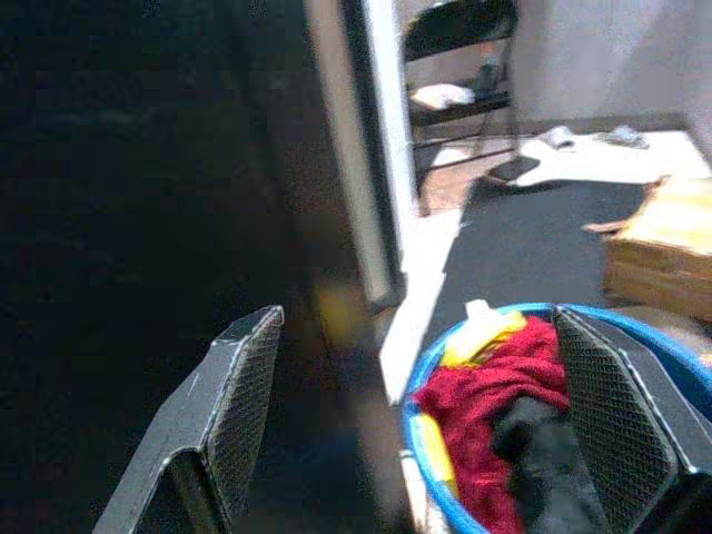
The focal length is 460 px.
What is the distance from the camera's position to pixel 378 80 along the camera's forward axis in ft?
3.470

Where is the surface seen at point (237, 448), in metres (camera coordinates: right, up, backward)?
(-0.022, -0.032, -0.081)

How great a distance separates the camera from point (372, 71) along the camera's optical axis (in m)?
1.023

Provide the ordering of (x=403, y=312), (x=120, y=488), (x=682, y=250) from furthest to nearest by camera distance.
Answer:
(x=403, y=312) → (x=682, y=250) → (x=120, y=488)

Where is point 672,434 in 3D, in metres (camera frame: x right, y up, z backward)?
(0.047, -0.025, -0.068)

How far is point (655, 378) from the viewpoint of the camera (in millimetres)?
77

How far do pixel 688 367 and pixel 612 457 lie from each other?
47.3cm

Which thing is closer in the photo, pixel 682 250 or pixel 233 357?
pixel 233 357

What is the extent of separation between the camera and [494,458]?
449mm

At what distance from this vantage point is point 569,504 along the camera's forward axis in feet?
1.520

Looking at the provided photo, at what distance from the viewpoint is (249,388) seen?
0.289 feet

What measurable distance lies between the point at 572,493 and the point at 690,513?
1.565 feet

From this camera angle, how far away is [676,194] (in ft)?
3.953

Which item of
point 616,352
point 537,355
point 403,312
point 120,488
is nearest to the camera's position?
point 120,488

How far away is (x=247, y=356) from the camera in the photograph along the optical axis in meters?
0.087

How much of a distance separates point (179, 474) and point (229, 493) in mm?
14

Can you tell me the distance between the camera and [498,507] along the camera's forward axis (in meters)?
0.443

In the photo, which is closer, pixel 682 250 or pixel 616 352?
pixel 616 352

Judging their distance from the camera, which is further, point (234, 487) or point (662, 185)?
point (662, 185)

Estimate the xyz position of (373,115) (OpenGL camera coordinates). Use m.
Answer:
(0.032, 0.358, -1.064)

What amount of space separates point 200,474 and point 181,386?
0.054ft

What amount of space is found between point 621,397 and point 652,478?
1.4 cm

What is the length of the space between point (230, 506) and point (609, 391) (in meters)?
0.071
